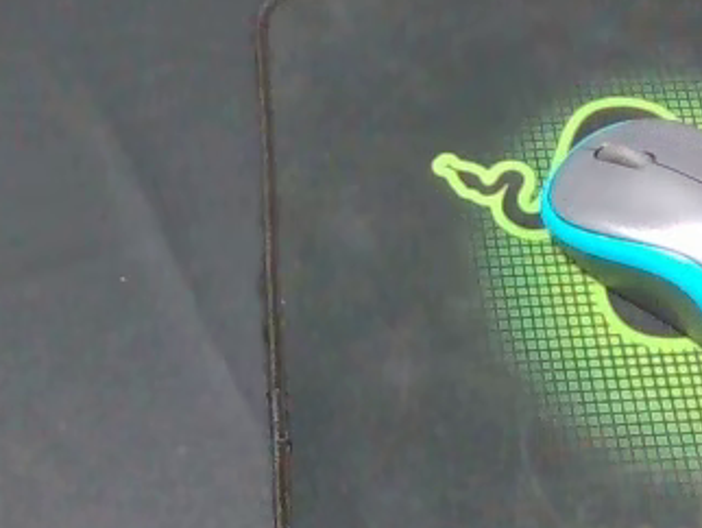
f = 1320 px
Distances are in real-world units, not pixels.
Compute the norm of the vector from pixel [179, 276] to pixel [46, 306]. Answer in a sentence.
Answer:
I'd say 4.0cm.
Depth to pixel [618, 16], please. Tell me briefly.
Answer:
Somewhere near 46.1cm.
How far away does pixel [465, 110] sit from the point where this was shot? Answer in a sentence.
Answer:
I'd estimate 43.6cm.
Camera-to-pixel [16, 1] range? Answer in a sentence.
Answer:
I'd say 45.6cm.
